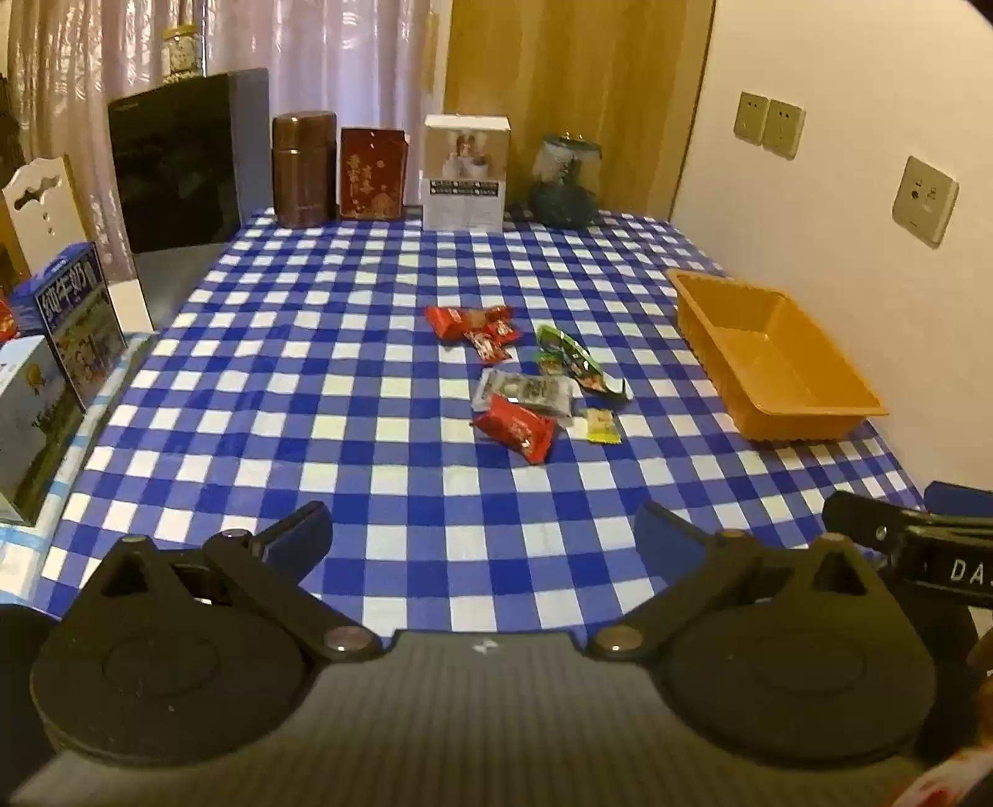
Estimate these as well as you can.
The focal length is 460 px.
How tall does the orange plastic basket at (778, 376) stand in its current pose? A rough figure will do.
6cm
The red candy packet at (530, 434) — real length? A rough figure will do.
6cm
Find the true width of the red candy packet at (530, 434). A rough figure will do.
3cm
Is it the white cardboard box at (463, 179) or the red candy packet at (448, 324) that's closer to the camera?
The red candy packet
